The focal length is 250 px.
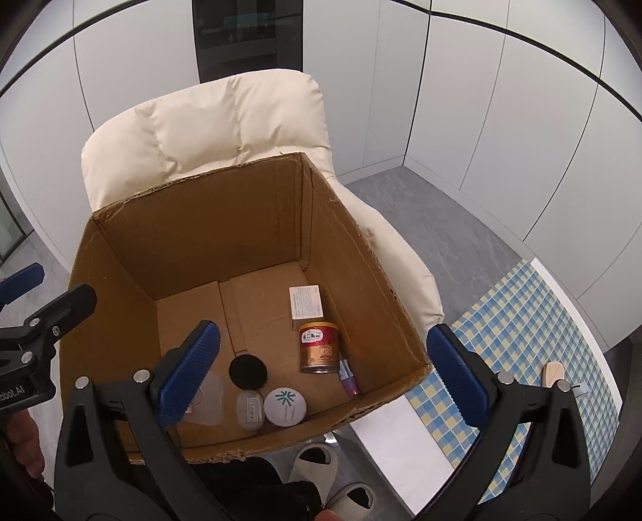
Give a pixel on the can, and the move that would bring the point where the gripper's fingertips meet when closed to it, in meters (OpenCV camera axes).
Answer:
(319,347), offset (-0.004, 0.086, 0.173)

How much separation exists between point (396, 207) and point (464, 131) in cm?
57.3

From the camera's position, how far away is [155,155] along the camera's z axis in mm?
363

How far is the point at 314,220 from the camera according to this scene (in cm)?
33.1

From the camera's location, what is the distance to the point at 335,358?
30.0 centimetres

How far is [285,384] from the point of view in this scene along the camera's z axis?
310 mm

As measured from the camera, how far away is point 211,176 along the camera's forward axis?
0.261 metres

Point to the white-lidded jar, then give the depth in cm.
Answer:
[285, 407], 27.4 cm

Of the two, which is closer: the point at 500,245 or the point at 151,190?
the point at 151,190

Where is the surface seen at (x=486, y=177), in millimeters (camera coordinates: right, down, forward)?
(852, -390, 1030)

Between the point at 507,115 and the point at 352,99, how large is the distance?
2.438 ft

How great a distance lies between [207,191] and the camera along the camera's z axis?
0.894 feet

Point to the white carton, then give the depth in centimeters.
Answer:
(306, 301), 34.2 centimeters

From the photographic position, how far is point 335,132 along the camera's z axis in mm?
1040

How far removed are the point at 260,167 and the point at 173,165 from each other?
0.254 meters

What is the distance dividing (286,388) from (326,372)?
0.203 feet

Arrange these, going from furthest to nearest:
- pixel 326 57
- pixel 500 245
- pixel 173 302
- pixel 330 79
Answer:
pixel 500 245, pixel 330 79, pixel 326 57, pixel 173 302

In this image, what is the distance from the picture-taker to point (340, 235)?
259mm

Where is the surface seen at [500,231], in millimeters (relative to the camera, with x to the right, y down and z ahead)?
(973, -112, 1083)

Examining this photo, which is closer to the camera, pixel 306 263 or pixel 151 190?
pixel 151 190
